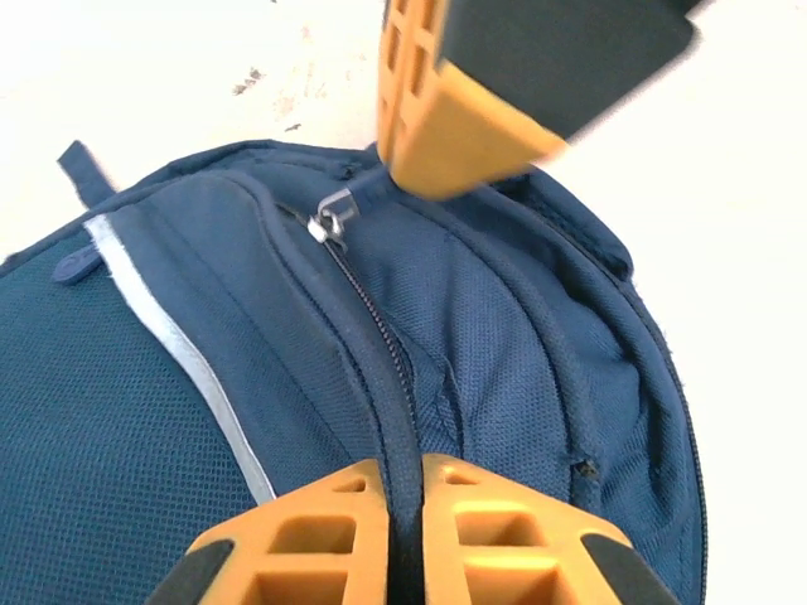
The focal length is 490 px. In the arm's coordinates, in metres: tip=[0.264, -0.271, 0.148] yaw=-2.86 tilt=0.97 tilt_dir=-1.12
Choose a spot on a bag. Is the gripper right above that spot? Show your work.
Bag: pixel (259, 320)
Where the gripper would land: (402, 478)
Error right in the picture ~ -0.051 m
Error up in the picture ~ 0.050 m
Picture right, in the arm's axes = (cos(yaw), sin(yaw)) = (cos(-2.86), sin(-2.86)) = (-0.961, -0.278)
Picture up, in the arm's axes = (-sin(yaw), cos(yaw)) = (0.278, -0.961)
Move = error right * picture right + error up * picture up = -0.051 * (-0.961, -0.278) + 0.050 * (0.278, -0.961) = (0.063, -0.034) m
Goal = tip + move = (0.264, -0.271) + (0.063, -0.034) = (0.327, -0.305) m
Length of the move = sqrt(0.063**2 + (-0.034)**2) = 0.072 m
Lined up (within 0.02 m)? 0.072 >= 0.02, so no
